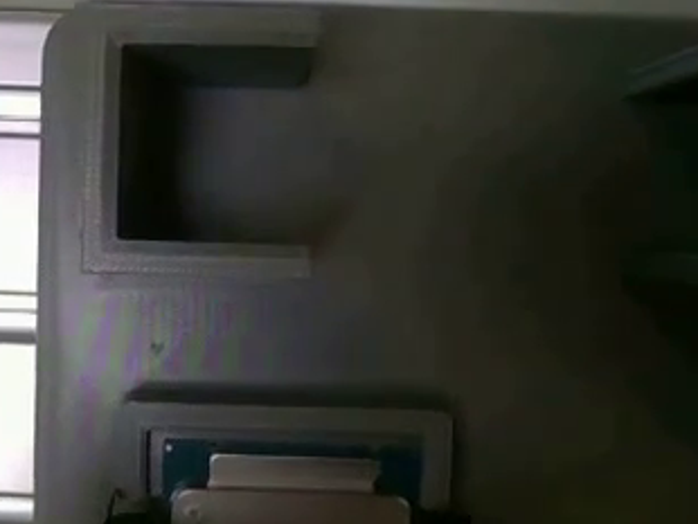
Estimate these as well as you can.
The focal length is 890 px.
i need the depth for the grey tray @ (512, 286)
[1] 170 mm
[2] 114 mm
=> [1]
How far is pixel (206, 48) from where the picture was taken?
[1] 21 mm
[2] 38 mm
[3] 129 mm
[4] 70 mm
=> [3]
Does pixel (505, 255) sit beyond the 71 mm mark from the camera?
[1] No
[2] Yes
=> [2]
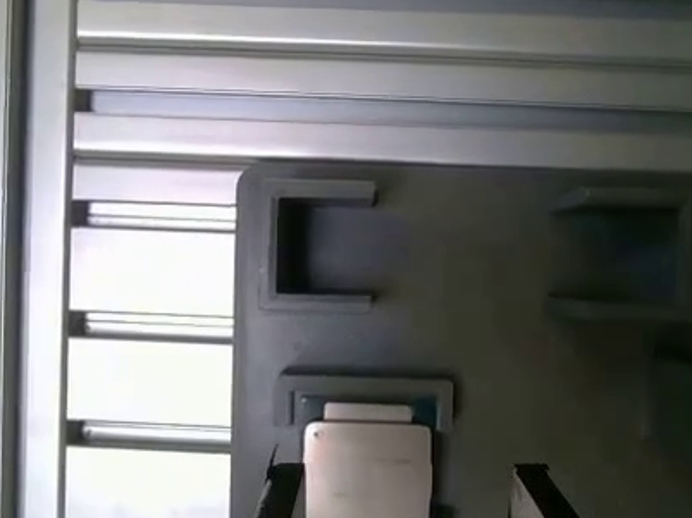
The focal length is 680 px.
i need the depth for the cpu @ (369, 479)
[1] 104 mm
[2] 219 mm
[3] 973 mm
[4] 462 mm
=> [2]
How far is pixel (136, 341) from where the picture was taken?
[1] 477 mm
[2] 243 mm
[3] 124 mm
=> [2]
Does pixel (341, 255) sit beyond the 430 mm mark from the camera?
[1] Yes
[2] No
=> [2]
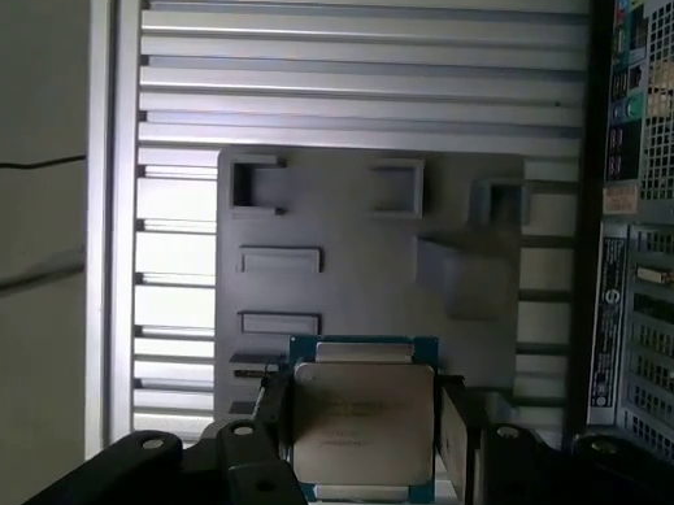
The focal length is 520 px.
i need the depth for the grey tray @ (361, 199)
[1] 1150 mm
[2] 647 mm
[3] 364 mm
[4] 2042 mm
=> [3]
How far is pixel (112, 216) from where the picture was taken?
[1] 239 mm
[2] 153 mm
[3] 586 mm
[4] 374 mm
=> [4]
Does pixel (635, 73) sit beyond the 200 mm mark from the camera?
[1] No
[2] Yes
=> [2]
